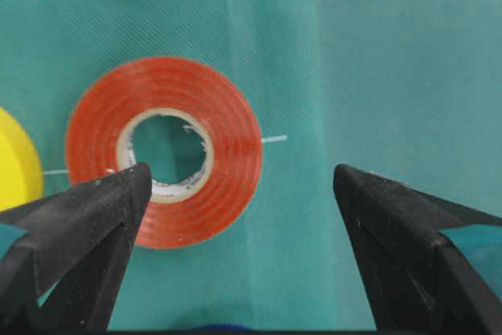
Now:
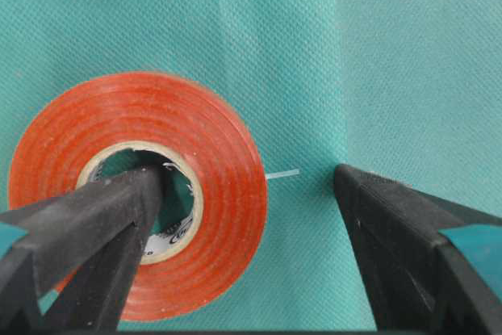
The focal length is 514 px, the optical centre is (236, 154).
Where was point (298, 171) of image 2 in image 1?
[285, 137]
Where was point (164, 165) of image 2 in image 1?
[183, 127]
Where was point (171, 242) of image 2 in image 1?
[187, 188]
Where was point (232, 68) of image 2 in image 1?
[236, 56]
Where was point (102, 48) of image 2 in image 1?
[138, 38]
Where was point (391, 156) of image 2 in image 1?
[359, 127]
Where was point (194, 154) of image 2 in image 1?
[207, 119]
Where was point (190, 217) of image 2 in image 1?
[203, 169]
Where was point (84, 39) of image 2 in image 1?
[124, 31]
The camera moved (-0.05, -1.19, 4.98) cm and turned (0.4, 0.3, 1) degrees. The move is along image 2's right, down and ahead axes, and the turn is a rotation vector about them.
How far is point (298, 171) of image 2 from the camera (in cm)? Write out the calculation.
In image 1: (285, 137)
Lens distortion: small
With the camera's turn undone = (285, 137) rotated by (-0.4, -0.3, -1) degrees = (282, 140)
Shift in y = 140 - 171 = -31 px
Pixels from centre = 140 - 154 = -14 px
Depth = (focal length * move down - pixels from centre * move ahead) / shift = (514 * (-1.19) - (-14) * 4.98) / (-31) = (-611.66 - (-69.72)) / (-31) = -541.94 / (-31) = 17.5 cm
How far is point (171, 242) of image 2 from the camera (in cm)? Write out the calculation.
In image 1: (187, 188)
Lens distortion: small
With the camera's turn undone = (187, 188) rotated by (-0.4, -0.3, -1) degrees = (185, 192)
Shift in y = 192 - 242 = -50 px
Pixels from centre = 192 - 154 = 38 px
Depth = (focal length * move down - pixels from centre * move ahead) / shift = (514 * (-1.19) - 38 * 4.98) / (-50) = (-611.66 - 189.24) / (-50) = -800.9 / (-50) = 16.0 cm
